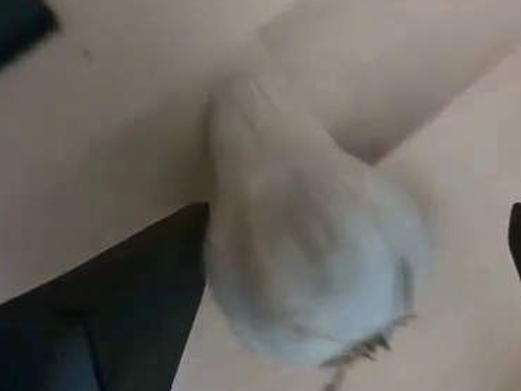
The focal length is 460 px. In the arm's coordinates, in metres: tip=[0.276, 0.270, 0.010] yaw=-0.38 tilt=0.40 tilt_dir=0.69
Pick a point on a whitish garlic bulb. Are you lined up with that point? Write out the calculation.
Whitish garlic bulb: pixel (309, 241)
Where the gripper would land: (363, 225)
Offset right in the picture ≈ -0.016 m
Offset up in the picture ≈ -0.001 m
Picture right, in the arm's axes = (cos(yaw), sin(yaw)) = (cos(-0.38), sin(-0.38)) = (0.929, -0.371)
Picture up, in the arm's axes = (-sin(yaw), cos(yaw)) = (0.371, 0.929)
Move = offset right * picture right + offset up * picture up = -0.016 * (0.929, -0.371) + (-0.001) * (0.371, 0.929) = (-0.015, 0.005) m
Goal = tip + move = (0.276, 0.270) + (-0.015, 0.005) = (0.261, 0.275) m
Distance to move = sqrt((-0.015)^2 + 0.005^2) = 0.016 m
Lined up (within 0.02 m)? 0.016 < 0.02, so yes
